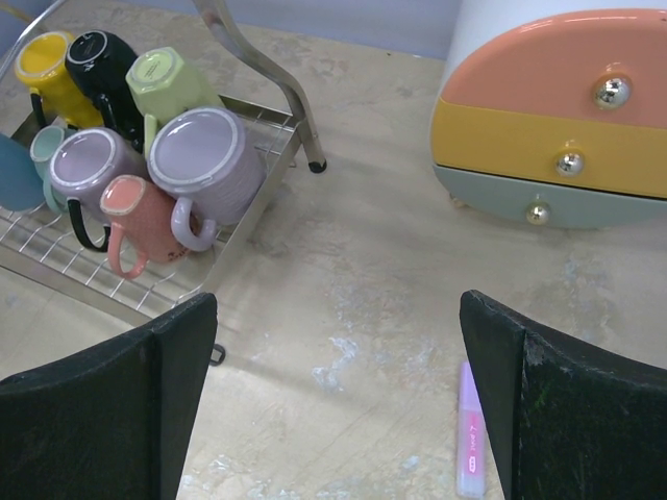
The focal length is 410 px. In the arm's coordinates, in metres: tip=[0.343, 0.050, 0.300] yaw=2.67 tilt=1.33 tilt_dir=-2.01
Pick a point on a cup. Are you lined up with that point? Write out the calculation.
Cup: at (96, 155)
Going straight down, the gripper lands at: (383, 391)
Gap right in the picture ≈ -0.271 m
Gap up in the picture ≈ 0.219 m
Picture right, in the arm's axes = (cos(yaw), sin(yaw)) = (cos(2.67), sin(2.67)) = (-0.891, 0.454)
Picture up, in the arm's axes = (-sin(yaw), cos(yaw)) = (-0.454, -0.891)
Move = gap right * picture right + gap up * picture up = -0.271 * (-0.891, 0.454) + 0.219 * (-0.454, -0.891) = (0.142, -0.318) m
Target = tip + move = (0.343, 0.050) + (0.142, -0.318) = (0.485, -0.268) m
Length of the move = sqrt(0.142^2 + (-0.318)^2) = 0.348 m
Lined up (within 0.02 m)? 0.348 >= 0.02, so no
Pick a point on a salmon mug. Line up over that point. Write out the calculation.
Salmon mug: at (138, 208)
Going straight down, the gripper lands at: (383, 391)
Gap right in the picture ≈ -0.211 m
Gap up in the picture ≈ 0.151 m
Picture right, in the arm's axes = (cos(yaw), sin(yaw)) = (cos(2.67), sin(2.67)) = (-0.891, 0.454)
Picture up, in the arm's axes = (-sin(yaw), cos(yaw)) = (-0.454, -0.891)
Move = gap right * picture right + gap up * picture up = -0.211 * (-0.891, 0.454) + 0.151 * (-0.454, -0.891) = (0.119, -0.230) m
Target = tip + move = (0.343, 0.050) + (0.119, -0.230) = (0.462, -0.180) m
Length of the move = sqrt(0.119^2 + (-0.230)^2) = 0.259 m
Already lined up (within 0.02 m)? 0.259 >= 0.02, so no
